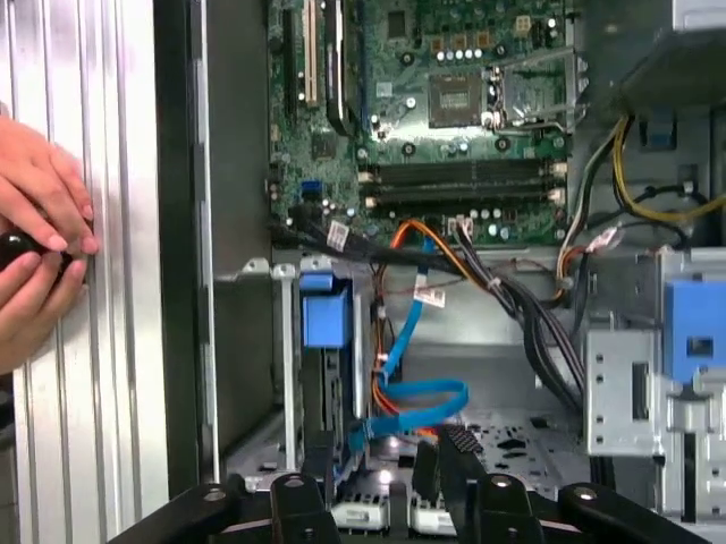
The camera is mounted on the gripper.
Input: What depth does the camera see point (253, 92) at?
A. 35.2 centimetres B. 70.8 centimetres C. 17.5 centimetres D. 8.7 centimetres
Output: A
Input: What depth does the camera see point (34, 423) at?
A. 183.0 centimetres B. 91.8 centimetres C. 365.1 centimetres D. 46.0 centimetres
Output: D
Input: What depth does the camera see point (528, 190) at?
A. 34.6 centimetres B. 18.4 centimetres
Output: A
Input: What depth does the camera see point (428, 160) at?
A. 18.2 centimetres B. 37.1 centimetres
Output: B
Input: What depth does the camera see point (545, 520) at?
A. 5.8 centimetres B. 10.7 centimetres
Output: B
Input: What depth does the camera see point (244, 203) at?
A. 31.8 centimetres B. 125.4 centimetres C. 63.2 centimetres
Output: A
